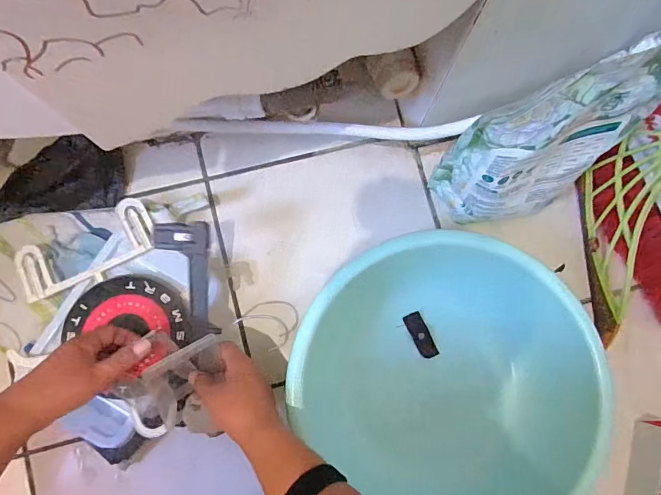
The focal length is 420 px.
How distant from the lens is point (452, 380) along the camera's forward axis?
0.60 metres

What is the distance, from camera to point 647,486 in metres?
0.53

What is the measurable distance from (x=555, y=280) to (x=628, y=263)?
5.13 inches

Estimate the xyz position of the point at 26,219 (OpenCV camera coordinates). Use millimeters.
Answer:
(-406, -35, 565)

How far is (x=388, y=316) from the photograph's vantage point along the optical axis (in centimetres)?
59.9

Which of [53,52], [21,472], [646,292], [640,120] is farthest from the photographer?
[646,292]

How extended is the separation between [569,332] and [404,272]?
21.2 centimetres

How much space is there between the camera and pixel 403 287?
589 mm

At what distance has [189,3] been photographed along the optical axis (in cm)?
20.4

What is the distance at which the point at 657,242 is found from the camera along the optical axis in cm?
55.6

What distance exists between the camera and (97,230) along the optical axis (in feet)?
1.91

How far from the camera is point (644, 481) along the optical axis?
0.53 meters

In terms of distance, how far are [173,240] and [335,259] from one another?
0.23 metres

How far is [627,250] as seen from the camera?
0.54 m

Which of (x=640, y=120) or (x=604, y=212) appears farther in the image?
(x=604, y=212)

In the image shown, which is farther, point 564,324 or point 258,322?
point 258,322

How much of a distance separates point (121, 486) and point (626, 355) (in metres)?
0.75

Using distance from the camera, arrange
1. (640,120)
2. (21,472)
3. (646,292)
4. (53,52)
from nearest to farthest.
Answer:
1. (53,52)
2. (640,120)
3. (21,472)
4. (646,292)

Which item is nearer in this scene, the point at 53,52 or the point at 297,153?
the point at 53,52

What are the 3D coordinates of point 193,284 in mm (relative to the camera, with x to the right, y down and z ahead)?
(-158, 45, 483)

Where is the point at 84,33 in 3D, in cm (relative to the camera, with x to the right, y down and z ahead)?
(-11.1, -9.7, 19.7)

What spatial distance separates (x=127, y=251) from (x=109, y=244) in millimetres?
28

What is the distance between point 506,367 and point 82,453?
23.21 inches
